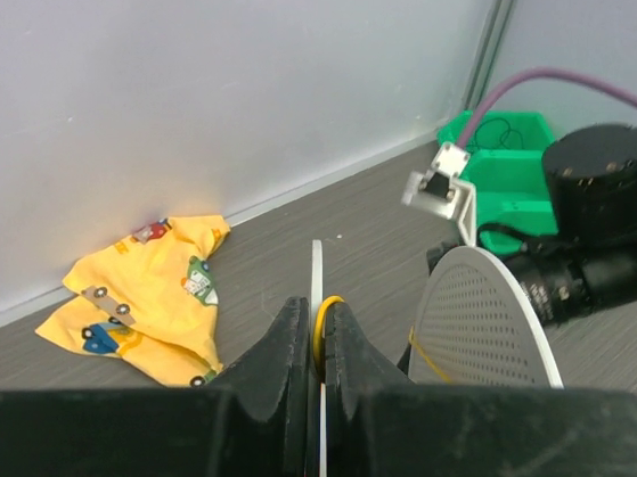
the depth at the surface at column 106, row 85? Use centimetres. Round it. I'd say 56cm.
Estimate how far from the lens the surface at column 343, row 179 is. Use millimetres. 863mm, roughly.
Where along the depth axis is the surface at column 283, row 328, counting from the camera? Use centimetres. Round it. Roughly 11cm from the viewpoint.
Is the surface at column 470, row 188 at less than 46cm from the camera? Yep
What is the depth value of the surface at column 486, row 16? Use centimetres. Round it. 86cm, roughly.
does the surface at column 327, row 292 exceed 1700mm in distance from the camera Nope
